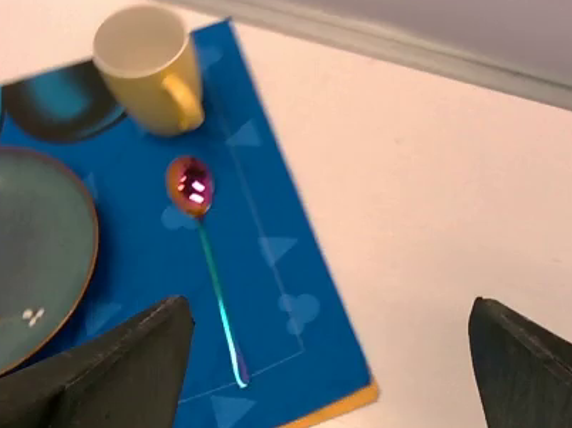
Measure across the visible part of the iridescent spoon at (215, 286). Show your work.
True size ≈ 20.5 cm
Endpoints: (183, 156), (241, 386)
Size in the image = sqrt((241 - 183)^2 + (386 - 156)^2) = 237 px
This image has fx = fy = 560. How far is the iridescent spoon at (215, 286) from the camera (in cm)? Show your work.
Depth = focal length * true size / size in the image = 560 * 20.5 / 237 = 48.4 cm
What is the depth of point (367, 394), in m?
0.433
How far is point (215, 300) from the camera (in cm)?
46.5
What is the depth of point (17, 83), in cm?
56.2
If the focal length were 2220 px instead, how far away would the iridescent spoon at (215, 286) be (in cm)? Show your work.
Depth = focal length * true size / size in the image = 2220 * 20.5 / 237 = 192.0 cm
